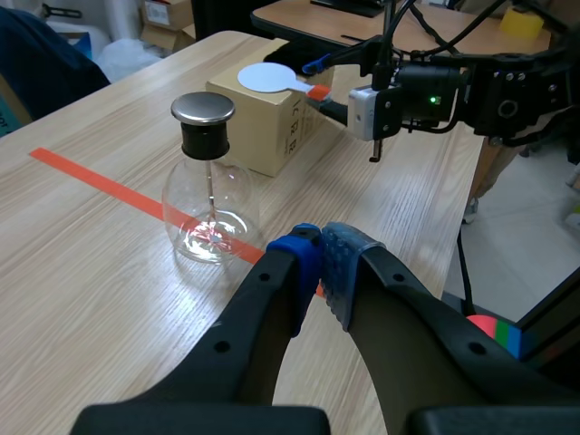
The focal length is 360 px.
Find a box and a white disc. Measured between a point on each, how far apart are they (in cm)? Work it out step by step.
Box: at (270, 126), depth ≈ 40.9 cm
White disc: at (260, 77), depth ≈ 42.3 cm
Offset across the image ≈ 6.4 cm
Depth offset = 42.3 − 40.9 = 1.4 cm
Distance = √(offset across the image² + depth offset²) = √(6.4² + 1.4²) = 6.6 cm
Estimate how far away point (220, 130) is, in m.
0.28
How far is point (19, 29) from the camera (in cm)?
52.6
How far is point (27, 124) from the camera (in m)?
0.55
